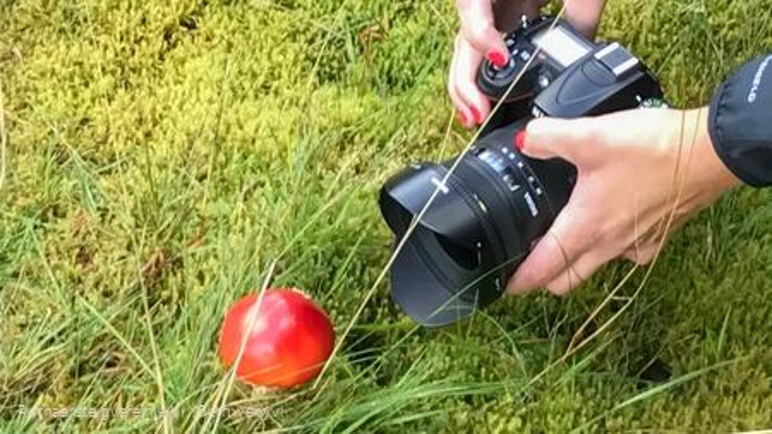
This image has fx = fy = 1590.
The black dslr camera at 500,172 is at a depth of 99.7 cm.
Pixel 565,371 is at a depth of 104.8 cm.
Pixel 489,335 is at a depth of 107.6 cm.
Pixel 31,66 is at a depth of 123.8 cm.
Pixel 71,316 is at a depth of 107.8 cm.
